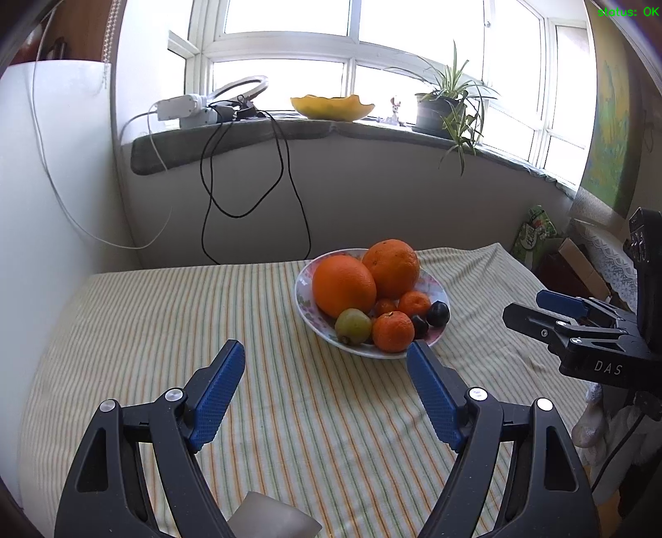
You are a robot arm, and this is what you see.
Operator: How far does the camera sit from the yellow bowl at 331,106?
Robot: Approximately 43.8 centimeters.
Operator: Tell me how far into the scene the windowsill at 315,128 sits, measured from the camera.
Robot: Approximately 43.8 centimeters.
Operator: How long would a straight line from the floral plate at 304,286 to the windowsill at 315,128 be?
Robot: Approximately 33.2 centimeters.
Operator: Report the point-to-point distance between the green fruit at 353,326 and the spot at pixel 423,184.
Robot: Approximately 47.5 centimeters.
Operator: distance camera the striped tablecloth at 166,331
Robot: Approximately 24.7 centimeters.
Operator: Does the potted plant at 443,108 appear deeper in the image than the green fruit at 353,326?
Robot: Yes.
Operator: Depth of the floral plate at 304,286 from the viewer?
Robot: Approximately 28.9 centimeters.
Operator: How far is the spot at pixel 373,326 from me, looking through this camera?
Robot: Approximately 22.8 centimeters.
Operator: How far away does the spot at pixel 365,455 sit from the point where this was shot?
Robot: Approximately 16.1 centimeters.
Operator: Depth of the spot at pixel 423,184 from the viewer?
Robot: Approximately 55.7 centimeters.
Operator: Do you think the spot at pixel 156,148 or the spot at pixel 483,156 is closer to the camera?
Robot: The spot at pixel 156,148.
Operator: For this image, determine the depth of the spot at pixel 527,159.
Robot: Approximately 136.4 centimeters.
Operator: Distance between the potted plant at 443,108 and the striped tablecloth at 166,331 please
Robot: Approximately 65.3 centimeters.
